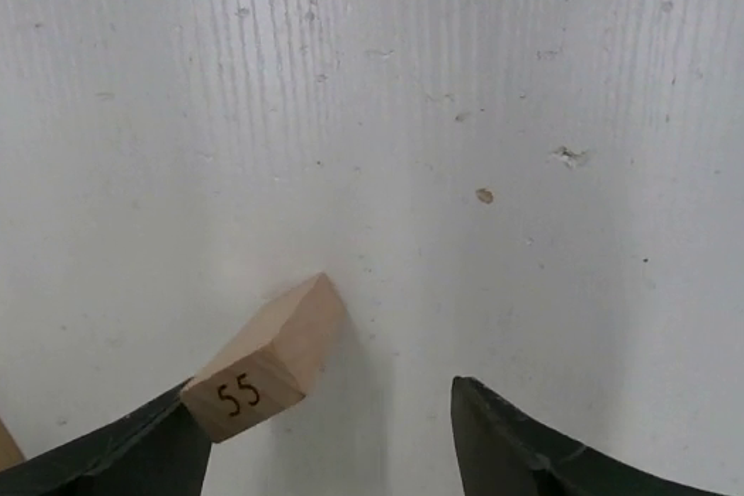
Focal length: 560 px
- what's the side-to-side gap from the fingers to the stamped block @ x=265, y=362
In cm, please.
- 1.2 cm left
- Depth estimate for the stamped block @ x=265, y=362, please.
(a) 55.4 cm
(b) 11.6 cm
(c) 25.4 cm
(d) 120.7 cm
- b
